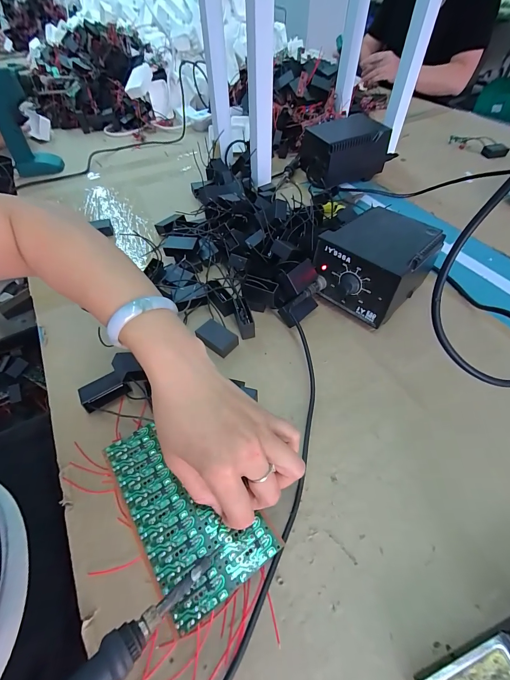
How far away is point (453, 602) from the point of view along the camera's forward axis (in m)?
0.221

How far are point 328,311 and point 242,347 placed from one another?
0.433 feet

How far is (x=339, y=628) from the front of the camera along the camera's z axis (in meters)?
0.214

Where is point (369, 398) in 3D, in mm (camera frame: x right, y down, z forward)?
(126, 64, 322)

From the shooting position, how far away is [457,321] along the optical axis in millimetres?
399

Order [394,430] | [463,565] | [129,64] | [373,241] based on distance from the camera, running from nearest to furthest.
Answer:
1. [463,565]
2. [394,430]
3. [373,241]
4. [129,64]

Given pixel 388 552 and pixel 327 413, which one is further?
pixel 327 413

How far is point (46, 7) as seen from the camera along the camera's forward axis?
153.8 cm

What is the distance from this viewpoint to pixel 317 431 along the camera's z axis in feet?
0.982

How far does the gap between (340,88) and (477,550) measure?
35.51 inches

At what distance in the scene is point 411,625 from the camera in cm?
21.4

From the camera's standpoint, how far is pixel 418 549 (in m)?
0.242

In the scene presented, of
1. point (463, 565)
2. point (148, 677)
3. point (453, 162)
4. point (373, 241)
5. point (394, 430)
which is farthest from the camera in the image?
point (453, 162)

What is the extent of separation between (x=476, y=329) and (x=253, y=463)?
366 millimetres

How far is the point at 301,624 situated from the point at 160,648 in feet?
0.333

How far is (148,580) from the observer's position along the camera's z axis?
0.234 m

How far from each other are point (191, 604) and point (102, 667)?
6.4 centimetres

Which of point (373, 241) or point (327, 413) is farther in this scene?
point (373, 241)

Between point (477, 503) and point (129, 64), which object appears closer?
point (477, 503)

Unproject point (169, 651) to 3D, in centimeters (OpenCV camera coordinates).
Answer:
(-6.0, 21.9, 20.7)

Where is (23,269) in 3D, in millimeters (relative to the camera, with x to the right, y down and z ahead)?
(-209, -64, 270)

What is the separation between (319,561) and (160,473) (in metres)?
0.154

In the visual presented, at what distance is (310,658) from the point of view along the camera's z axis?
0.204 meters
